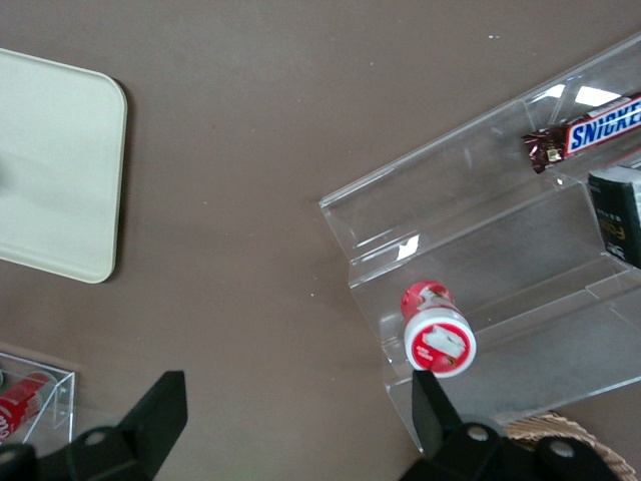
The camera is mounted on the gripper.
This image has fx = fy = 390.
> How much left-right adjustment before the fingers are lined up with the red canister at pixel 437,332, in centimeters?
right: 9.6 cm
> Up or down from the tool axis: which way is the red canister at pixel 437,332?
down
